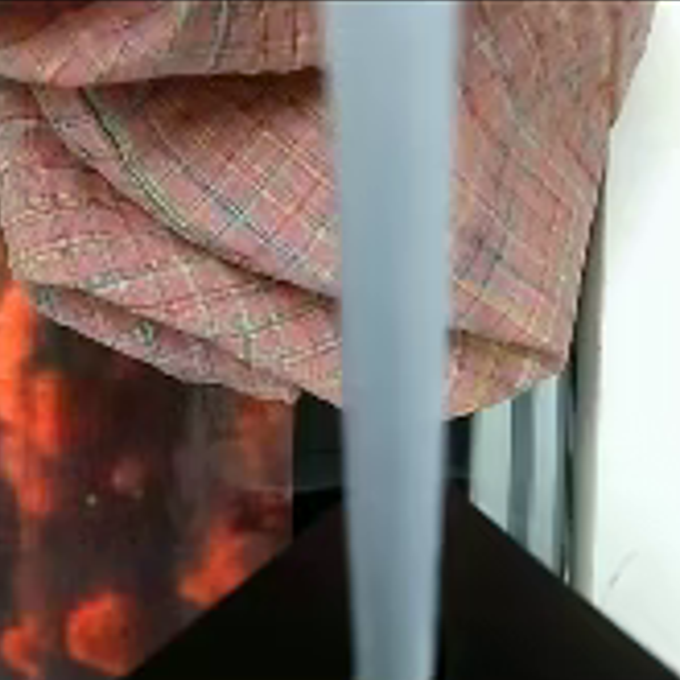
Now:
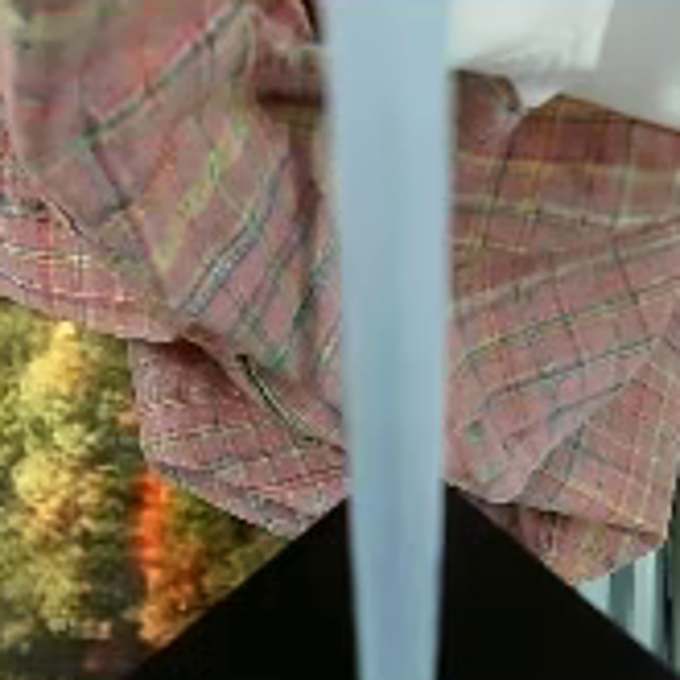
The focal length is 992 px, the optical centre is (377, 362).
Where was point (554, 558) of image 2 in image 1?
[456, 380]
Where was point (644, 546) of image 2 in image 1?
[546, 370]
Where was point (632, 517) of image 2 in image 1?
[539, 336]
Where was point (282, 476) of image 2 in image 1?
[170, 295]
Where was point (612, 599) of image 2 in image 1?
[516, 423]
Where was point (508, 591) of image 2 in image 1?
on the gripper
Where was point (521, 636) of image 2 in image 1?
on the gripper
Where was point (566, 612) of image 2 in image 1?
on the gripper
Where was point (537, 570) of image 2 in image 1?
on the gripper
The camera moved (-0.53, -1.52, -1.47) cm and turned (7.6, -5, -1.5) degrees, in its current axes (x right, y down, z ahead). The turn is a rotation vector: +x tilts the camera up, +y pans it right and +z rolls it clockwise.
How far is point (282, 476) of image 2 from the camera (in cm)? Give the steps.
Match in image 1: (170, 295)
Lens distortion: small
With the camera's turn undone = (170, 295) rotated by (-7.6, 5, 1.5) degrees = (259, 423)
Shift in y = 423 - 476 = -53 px
Pixels from centre = 423 - 362 = 61 px
Depth = (focal length × move down - pixels from centre × move ahead) / shift = (992 × (-1.52) - 61 × (-1.47)) / (-53) = (-1507.84 - (-89.67)) / (-53) = -1418.17 / (-53) = 26.8 cm
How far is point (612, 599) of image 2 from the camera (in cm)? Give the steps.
Match in image 1: (516, 423)
Lens distortion: small
With the camera's turn undone = (516, 423) rotated by (-7.6, 5, 1.5) degrees = (606, 564)
Shift in y = 564 - 599 = -35 px
Pixels from centre = 564 - 362 = 202 px
Depth = (focal length × move down - pixels from centre × move ahead) / shift = (992 × (-1.52) - 202 × (-1.47)) / (-35) = (-1507.84 - (-296.94)) / (-35) = -1210.9 / (-35) = 34.6 cm
